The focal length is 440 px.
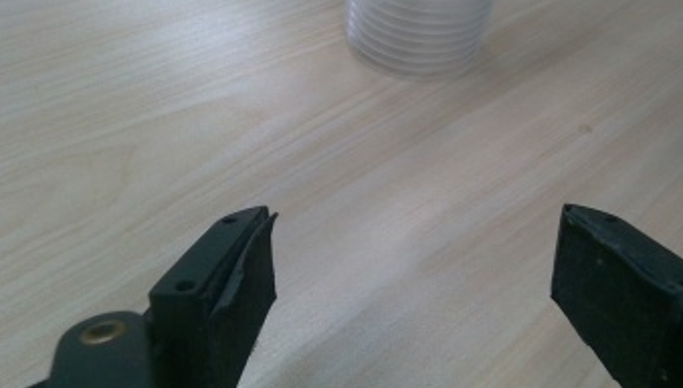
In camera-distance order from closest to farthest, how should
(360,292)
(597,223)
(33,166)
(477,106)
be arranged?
(597,223) → (360,292) → (33,166) → (477,106)

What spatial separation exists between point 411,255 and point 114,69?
0.519 ft

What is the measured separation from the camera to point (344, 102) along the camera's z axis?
20.2 centimetres

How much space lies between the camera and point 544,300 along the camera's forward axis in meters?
0.149

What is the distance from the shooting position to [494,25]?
24.3 centimetres

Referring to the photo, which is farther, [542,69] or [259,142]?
[542,69]

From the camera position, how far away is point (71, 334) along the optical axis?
6.7cm

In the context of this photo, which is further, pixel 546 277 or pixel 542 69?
pixel 542 69

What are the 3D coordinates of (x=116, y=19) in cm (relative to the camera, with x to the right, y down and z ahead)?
(-11.2, -8.7, 22.8)

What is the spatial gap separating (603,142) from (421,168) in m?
0.089

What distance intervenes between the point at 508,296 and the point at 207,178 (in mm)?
121

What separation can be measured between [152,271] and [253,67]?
0.108 metres

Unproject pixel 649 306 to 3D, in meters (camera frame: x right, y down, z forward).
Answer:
(0.049, 0.018, 0.066)

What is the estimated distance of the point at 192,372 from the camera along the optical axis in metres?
0.070

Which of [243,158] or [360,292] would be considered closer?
[360,292]

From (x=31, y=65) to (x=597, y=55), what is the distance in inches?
11.03

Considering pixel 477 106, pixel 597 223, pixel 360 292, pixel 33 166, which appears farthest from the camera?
pixel 477 106

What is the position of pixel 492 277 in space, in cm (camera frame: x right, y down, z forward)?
(5.4, 3.0, 15.3)

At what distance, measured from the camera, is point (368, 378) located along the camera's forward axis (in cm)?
13.3

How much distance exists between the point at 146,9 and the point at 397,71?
0.134m

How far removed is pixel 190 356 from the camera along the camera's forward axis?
7.0cm

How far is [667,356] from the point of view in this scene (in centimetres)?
6.3

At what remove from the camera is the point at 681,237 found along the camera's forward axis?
166 millimetres
